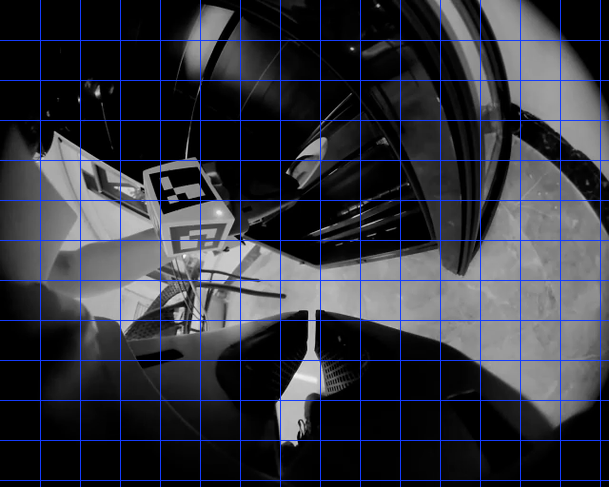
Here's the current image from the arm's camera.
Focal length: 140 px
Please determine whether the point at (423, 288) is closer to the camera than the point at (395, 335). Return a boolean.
False
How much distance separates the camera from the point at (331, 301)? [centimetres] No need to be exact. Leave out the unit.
41
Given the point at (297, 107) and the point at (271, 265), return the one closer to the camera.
point at (297, 107)
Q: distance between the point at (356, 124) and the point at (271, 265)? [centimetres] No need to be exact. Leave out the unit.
78
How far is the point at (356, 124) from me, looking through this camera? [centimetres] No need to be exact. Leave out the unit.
20
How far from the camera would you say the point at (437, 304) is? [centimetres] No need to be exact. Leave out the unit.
21
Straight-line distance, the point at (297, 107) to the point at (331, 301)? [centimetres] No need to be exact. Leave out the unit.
54
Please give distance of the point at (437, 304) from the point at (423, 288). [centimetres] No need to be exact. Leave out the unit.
4
